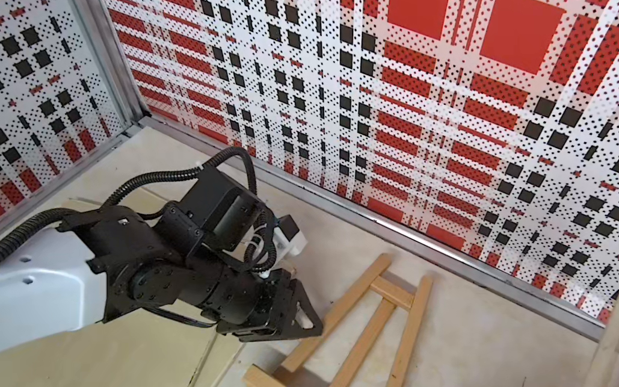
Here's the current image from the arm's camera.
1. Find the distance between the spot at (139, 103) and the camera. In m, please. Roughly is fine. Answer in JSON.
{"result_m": 0.87}
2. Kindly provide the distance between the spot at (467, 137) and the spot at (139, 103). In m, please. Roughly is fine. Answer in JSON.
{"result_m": 0.64}
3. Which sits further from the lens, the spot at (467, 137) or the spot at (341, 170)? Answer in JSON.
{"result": "spot at (341, 170)"}
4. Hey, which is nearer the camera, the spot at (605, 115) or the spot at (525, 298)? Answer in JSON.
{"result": "spot at (605, 115)"}
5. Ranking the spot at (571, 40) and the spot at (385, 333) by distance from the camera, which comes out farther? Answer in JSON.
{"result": "spot at (385, 333)"}
